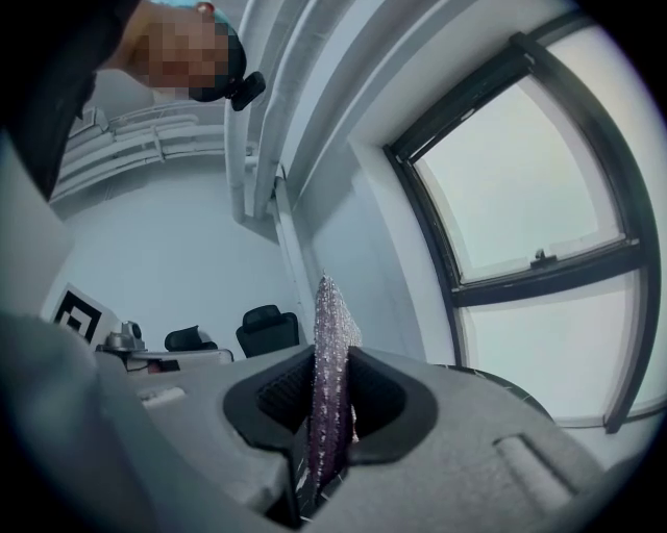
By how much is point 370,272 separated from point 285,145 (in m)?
1.144

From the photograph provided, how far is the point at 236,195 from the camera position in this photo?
102.8 cm

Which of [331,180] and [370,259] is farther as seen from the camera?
[331,180]

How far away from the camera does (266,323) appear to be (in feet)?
3.856

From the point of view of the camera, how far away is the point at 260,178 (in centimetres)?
95.9

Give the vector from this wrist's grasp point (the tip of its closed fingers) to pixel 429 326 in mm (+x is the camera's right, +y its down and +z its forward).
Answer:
(394, 191, 460)

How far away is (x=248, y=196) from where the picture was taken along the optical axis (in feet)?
4.722

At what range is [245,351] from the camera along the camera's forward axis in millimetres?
1063

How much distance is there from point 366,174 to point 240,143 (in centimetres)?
69.6

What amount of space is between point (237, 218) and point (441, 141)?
1.656m

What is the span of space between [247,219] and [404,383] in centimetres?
173.8

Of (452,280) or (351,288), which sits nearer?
(452,280)

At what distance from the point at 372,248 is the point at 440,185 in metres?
0.495

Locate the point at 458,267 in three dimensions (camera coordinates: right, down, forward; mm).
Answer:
(602, 0, 659)

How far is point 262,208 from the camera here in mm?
1300

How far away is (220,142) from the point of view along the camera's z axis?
110.8cm

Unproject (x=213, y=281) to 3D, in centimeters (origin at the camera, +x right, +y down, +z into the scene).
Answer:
(-105.9, 12.6, 115.1)

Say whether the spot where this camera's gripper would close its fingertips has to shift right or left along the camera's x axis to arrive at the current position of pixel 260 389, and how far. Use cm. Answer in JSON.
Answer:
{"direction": "left", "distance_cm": 2.2}

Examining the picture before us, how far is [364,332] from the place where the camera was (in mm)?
875

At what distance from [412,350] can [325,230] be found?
0.844 meters

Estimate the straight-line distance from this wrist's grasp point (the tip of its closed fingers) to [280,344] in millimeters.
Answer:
1272

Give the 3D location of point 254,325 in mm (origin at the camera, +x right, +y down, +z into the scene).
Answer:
(-650, 469, 1136)

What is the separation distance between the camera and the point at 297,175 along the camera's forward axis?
1.112m

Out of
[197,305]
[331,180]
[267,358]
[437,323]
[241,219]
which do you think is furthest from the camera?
[241,219]

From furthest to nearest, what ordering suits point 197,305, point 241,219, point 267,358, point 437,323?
point 241,219
point 197,305
point 437,323
point 267,358

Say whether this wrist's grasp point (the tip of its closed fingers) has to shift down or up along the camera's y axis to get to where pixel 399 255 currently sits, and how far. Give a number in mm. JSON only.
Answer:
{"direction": "up", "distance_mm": 97}
